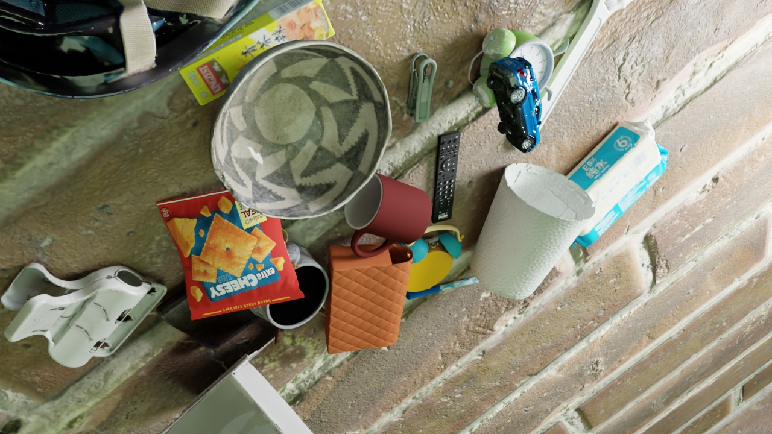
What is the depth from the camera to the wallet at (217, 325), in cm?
69.4
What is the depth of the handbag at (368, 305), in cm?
76.6
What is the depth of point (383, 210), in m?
0.65
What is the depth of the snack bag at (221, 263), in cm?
62.1
